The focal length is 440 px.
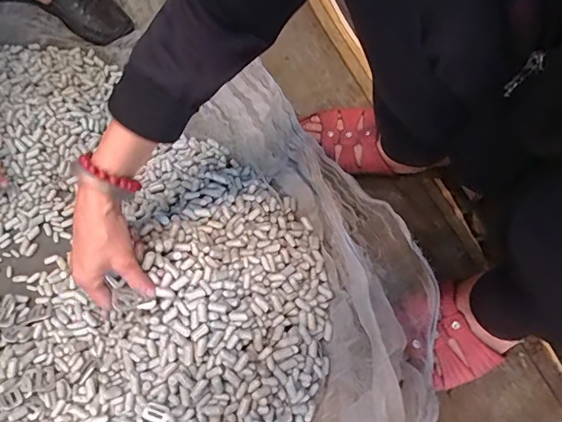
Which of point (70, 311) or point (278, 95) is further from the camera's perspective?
point (278, 95)

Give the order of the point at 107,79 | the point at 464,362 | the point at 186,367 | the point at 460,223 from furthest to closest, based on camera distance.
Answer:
1. the point at 107,79
2. the point at 460,223
3. the point at 464,362
4. the point at 186,367

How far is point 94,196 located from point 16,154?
25.0 cm

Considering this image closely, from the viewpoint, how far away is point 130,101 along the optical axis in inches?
14.41

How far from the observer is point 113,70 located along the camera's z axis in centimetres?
65.8

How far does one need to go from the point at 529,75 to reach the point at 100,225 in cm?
33.3

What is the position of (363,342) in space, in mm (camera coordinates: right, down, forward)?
(87, 139, 474)

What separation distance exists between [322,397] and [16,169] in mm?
462

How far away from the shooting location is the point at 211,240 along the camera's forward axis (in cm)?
50.2

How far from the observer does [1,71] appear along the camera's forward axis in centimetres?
60.4

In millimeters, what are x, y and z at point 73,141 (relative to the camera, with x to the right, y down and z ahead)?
(-276, -92, 565)

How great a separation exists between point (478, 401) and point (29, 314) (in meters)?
0.511

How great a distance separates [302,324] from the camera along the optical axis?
0.486 m

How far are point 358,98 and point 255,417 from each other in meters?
0.463

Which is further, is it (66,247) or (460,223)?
(460,223)

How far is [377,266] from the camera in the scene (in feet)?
1.602

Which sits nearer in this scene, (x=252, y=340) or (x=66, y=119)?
(x=252, y=340)

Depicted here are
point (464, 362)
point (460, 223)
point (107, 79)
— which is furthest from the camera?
point (107, 79)

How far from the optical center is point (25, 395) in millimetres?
421

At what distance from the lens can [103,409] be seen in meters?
0.423

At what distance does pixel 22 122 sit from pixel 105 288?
28.5cm

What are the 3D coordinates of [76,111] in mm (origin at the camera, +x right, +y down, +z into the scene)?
(-277, -135, 577)

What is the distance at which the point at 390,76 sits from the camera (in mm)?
341
